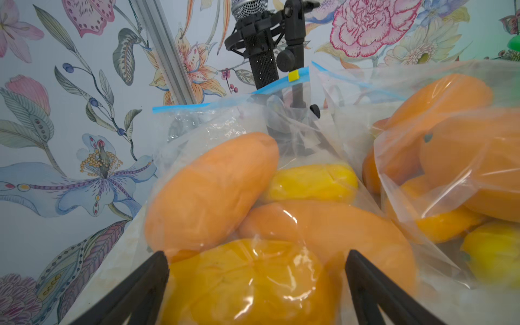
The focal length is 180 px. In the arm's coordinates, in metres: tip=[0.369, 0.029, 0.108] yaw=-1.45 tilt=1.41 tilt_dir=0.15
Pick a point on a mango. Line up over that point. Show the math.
Mango: pixel (199, 208)
Spot straight below the gripper: (257, 261)
Gap right in the image ≈ -0.033 m
Gap up in the image ≈ 0.026 m
Image right, in the arm's axes = (cos(yaw), sin(yaw)) = (cos(-1.45), sin(-1.45)) = (0.121, -0.993)
Image up, in the arm's axes = (-sin(yaw), cos(yaw)) = (0.993, 0.121)
Move = gap right × image right + gap up × image up = -0.033 × (0.121, -0.993) + 0.026 × (0.993, 0.121) = (0.022, 0.036) m
New position = tip + move = (0.369, 0.029) + (0.022, 0.036) = (0.391, 0.065) m
Length of the move = √(0.022² + 0.036²) = 0.042 m
Already lined up (within 0.02 m)? 0.042 ≥ 0.02, so no
